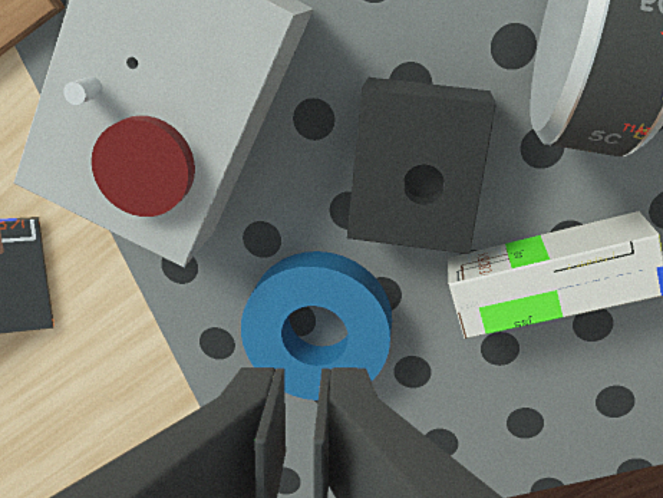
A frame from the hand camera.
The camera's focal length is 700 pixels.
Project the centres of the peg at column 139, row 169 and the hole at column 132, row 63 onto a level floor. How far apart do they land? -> 3.9 centimeters
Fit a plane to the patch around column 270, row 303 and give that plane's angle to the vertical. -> 90 degrees
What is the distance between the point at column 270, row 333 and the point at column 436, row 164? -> 11.6 centimeters
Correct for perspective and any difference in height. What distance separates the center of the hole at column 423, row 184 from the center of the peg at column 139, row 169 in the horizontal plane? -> 11.1 centimeters
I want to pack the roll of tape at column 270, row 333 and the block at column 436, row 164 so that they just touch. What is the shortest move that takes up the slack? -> 2.1 centimeters
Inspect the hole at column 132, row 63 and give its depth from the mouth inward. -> 0.8 centimeters
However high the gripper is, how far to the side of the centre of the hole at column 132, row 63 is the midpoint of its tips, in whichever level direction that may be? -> 10.4 centimeters
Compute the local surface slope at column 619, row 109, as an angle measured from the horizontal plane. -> 30 degrees
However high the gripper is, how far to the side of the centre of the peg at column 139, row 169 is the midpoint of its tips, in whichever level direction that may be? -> 8.8 centimeters
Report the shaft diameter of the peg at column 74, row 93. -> 0.8 centimeters
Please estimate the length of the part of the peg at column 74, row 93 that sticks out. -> 1.5 centimeters
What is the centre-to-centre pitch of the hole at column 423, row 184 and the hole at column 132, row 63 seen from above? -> 12.2 centimeters
